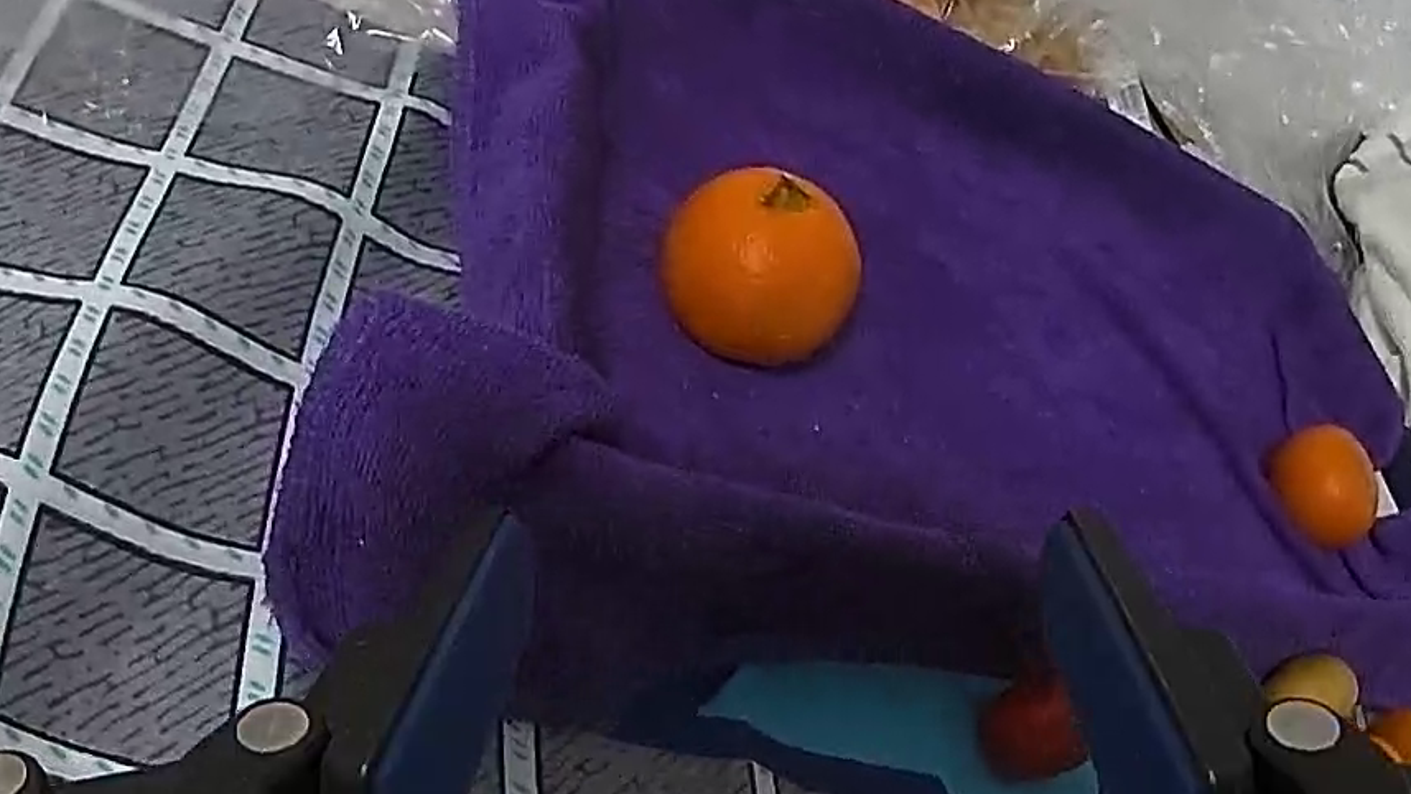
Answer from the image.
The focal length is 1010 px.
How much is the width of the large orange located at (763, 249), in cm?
I'd say 4.2 cm.
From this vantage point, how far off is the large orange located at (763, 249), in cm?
Roughly 20.5 cm from the viewpoint.
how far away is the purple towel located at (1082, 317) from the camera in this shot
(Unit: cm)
It's about 31.8 cm away.
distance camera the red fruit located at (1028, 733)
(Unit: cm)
About 18.0 cm from the camera.
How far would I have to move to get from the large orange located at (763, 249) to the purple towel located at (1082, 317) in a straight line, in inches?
approx 6.0 in
